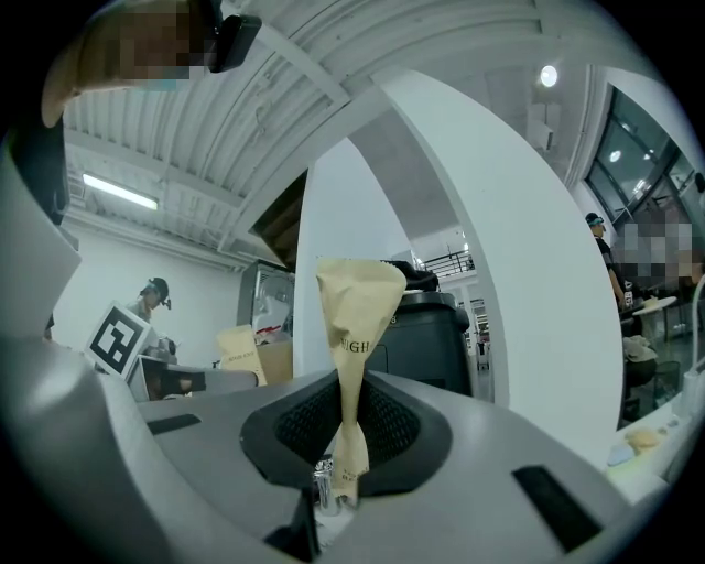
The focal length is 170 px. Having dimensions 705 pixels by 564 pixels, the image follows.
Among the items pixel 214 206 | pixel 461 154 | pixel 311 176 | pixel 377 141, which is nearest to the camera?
pixel 461 154

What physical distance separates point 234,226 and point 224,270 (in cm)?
128.1

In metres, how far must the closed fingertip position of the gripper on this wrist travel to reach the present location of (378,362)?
0.571

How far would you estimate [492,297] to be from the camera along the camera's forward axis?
0.733 ft

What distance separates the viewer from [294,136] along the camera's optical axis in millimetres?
1074

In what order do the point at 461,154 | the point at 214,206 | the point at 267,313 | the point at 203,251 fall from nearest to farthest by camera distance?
1. the point at 461,154
2. the point at 267,313
3. the point at 214,206
4. the point at 203,251

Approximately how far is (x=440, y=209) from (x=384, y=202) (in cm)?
344.7

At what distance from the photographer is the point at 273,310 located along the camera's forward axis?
60.83 inches

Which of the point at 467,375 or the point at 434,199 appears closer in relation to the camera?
the point at 467,375

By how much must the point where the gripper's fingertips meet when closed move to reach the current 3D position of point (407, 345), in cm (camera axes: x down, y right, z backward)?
(16.5, 20.4, -46.3)

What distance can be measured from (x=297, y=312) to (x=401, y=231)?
8.515 ft

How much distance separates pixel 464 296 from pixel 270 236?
5.416 meters

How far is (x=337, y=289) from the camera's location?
0.270 feet

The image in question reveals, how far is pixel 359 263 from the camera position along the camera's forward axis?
0.084 m

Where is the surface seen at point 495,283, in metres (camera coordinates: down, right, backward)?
(-0.002, 0.214, -0.206)

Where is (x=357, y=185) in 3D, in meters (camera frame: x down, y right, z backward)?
(-1.185, 0.057, -1.811)

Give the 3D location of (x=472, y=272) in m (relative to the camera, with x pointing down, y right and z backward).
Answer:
(-0.411, 3.926, -4.802)

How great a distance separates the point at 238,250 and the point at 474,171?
311.3 centimetres

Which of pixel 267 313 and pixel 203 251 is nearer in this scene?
pixel 267 313

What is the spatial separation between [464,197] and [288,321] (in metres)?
1.717

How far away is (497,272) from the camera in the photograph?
206 mm

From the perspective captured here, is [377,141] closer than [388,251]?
No

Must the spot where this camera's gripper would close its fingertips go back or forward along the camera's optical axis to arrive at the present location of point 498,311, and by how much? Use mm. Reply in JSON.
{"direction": "forward", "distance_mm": 96}

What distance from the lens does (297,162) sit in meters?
1.232

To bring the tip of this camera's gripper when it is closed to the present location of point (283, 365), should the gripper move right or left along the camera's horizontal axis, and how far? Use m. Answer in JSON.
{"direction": "left", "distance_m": 0.347}

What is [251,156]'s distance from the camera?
1.277 m

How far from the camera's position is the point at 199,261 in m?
2.311
